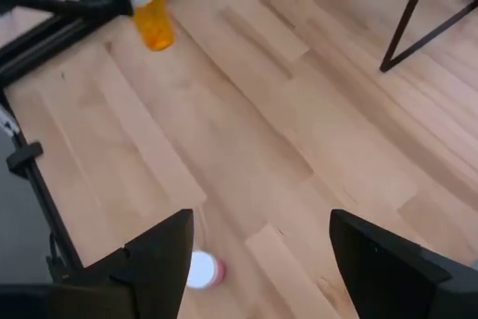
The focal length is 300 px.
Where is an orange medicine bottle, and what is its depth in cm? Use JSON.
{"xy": [151, 15], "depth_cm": 56.6}
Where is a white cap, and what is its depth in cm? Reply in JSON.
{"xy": [203, 265], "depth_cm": 31.8}
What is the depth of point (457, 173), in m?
0.389
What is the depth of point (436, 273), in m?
0.062
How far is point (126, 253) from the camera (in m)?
0.070
